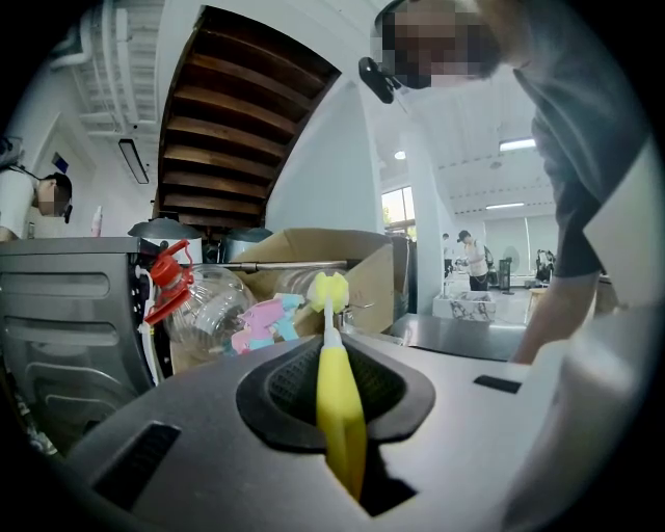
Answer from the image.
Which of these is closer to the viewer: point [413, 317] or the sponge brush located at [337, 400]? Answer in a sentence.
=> Out of point [413, 317] and the sponge brush located at [337, 400], closest to the camera is the sponge brush located at [337, 400].
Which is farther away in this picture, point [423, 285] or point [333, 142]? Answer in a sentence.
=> Comparing how far point [423, 285] and point [333, 142] are from the camera, the farther is point [423, 285].
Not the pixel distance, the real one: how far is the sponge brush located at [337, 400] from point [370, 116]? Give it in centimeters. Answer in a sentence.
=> Between the sponge brush located at [337, 400] and point [370, 116], the distance is 153.2 centimeters.
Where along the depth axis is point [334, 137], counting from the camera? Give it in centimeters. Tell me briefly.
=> Along the camera's viewing axis, point [334, 137] is 112.7 centimeters out.
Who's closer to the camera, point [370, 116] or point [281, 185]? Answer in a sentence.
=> Of point [370, 116] and point [281, 185], the camera is closer to point [370, 116].
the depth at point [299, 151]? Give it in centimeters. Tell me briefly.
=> The camera sees point [299, 151] at a depth of 147.5 centimeters.
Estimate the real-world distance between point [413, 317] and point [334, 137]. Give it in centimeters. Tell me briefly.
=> As the crow flies, point [413, 317] to point [334, 137] is 142.6 centimeters.
